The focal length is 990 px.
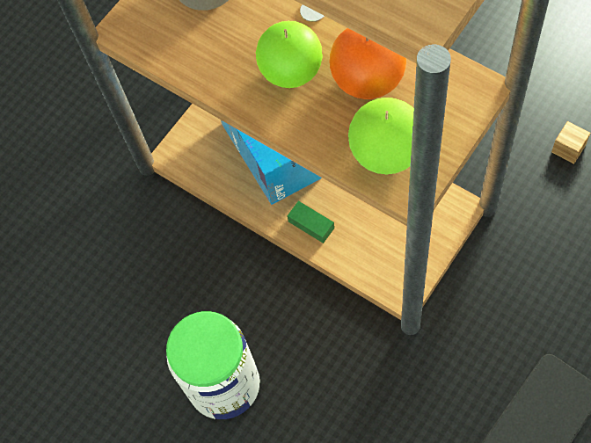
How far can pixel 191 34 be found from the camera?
0.95m

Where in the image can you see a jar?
(213,365)

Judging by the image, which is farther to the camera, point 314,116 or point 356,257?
point 356,257

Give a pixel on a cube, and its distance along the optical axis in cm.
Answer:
(571,142), 114.0 cm

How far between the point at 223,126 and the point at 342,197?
17.1cm

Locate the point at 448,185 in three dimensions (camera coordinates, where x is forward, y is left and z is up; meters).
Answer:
(0.874, -0.136, 0.032)

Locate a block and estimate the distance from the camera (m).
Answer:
[310, 221], 1.121 m

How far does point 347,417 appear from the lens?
105.8 centimetres

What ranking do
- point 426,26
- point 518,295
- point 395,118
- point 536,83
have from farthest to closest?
1. point 536,83
2. point 518,295
3. point 395,118
4. point 426,26

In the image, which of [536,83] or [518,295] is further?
[536,83]

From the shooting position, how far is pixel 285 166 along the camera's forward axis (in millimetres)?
1091

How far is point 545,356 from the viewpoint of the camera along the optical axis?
3.479 ft

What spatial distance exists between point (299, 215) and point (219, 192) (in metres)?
0.10

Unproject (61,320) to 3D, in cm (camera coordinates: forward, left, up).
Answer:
(113.1, 26.4, -11.2)

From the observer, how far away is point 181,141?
1197 mm

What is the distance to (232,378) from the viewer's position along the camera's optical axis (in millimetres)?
961

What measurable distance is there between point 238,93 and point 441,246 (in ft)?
1.07

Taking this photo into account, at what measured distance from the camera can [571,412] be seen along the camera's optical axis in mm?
1033

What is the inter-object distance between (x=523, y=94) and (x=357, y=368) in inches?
14.07

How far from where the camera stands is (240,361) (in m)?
0.96
